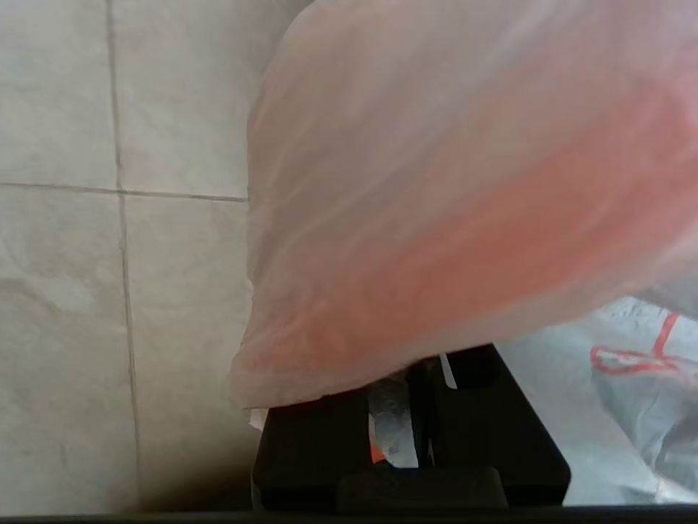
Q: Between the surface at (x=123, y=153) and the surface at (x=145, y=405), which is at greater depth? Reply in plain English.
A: Probably the surface at (x=145, y=405).
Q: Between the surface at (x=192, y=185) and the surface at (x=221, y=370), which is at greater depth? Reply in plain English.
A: Probably the surface at (x=221, y=370).
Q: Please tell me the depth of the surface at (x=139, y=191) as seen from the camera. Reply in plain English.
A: Roughly 0.34 m from the viewpoint.
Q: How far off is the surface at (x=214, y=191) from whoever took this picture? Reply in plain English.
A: Roughly 0.35 m.
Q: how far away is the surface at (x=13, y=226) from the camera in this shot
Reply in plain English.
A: I'd estimate 0.33 m.
